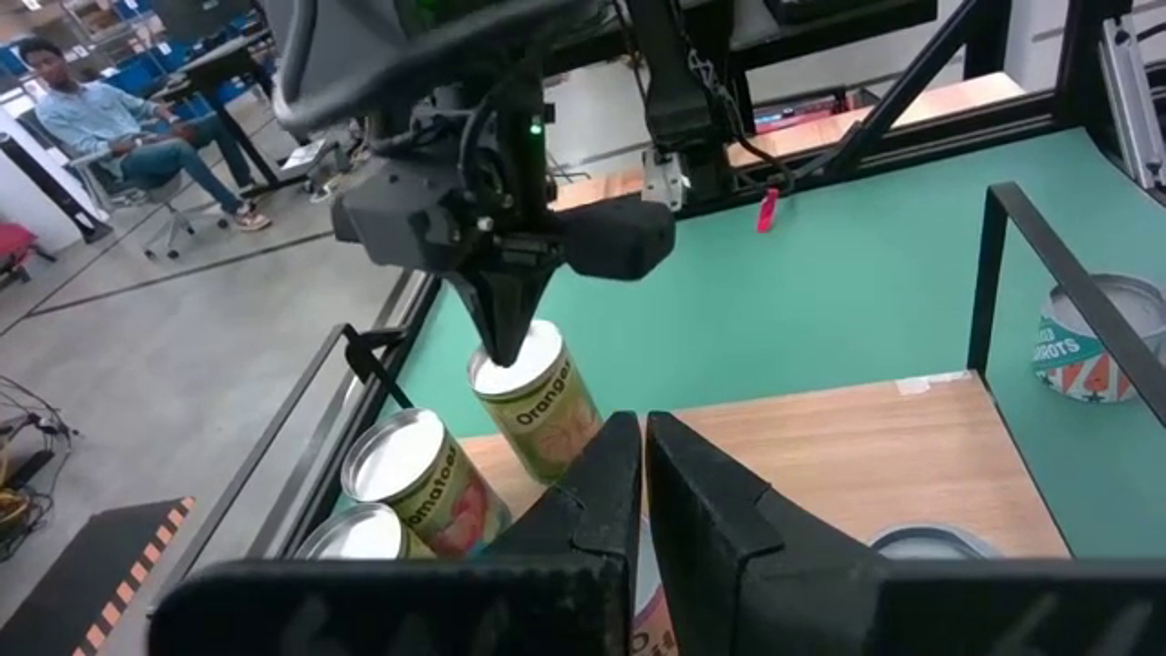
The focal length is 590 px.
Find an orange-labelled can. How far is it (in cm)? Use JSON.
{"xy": [542, 412], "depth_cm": 36.4}
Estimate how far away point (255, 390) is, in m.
2.509
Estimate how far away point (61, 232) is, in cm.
497.0
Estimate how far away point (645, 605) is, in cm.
25.1
